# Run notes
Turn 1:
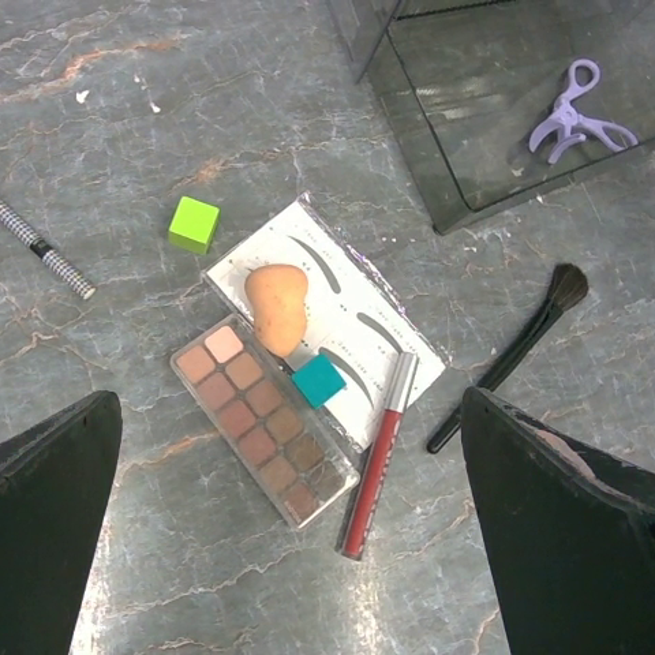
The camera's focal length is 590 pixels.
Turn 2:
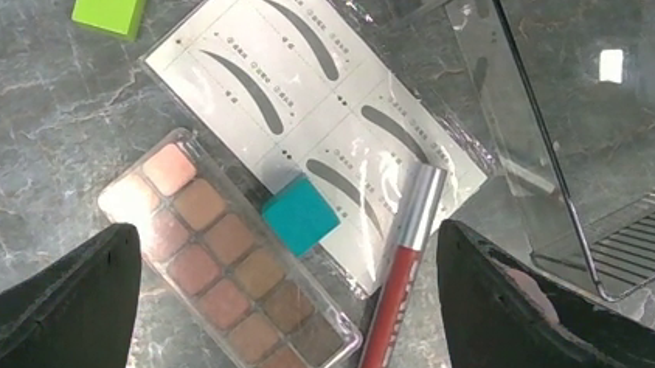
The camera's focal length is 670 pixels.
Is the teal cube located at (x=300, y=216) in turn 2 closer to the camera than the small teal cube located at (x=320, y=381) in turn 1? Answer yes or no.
yes
